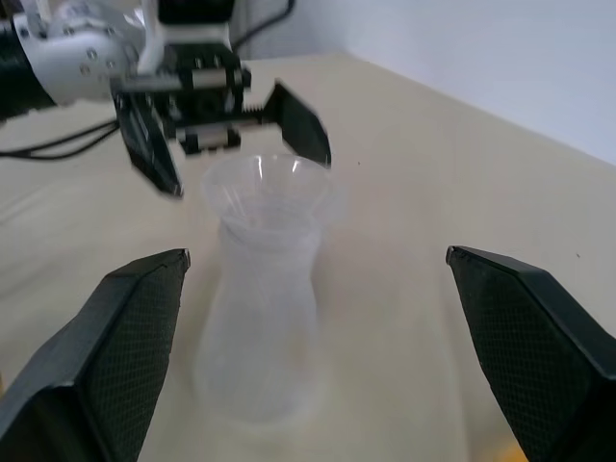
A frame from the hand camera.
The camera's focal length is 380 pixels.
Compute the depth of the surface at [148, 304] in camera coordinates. 7.4 cm
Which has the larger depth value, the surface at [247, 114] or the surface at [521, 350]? the surface at [247, 114]
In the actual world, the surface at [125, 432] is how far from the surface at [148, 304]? 2.2 cm
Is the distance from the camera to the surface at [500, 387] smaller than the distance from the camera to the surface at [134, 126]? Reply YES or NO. YES
